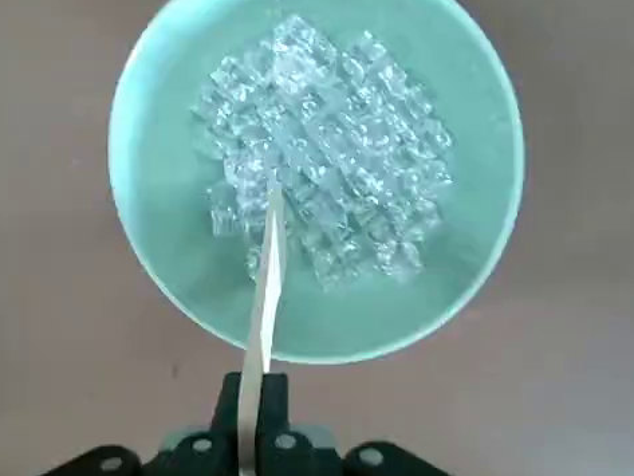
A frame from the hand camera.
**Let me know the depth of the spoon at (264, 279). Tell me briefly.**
Along the camera's viewing axis, the spoon at (264, 279) is 181 millimetres out.

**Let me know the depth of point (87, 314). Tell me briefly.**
Along the camera's viewing axis, point (87, 314) is 405 millimetres out.

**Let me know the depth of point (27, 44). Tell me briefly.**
Along the camera's viewing axis, point (27, 44) is 352 millimetres out.

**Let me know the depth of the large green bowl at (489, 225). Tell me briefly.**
Along the camera's viewing axis, the large green bowl at (489, 225) is 247 millimetres out.

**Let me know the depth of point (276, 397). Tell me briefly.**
Along the camera's viewing axis, point (276, 397) is 132 millimetres out.

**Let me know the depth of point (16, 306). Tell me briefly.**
Along the camera's viewing axis, point (16, 306) is 415 millimetres out.

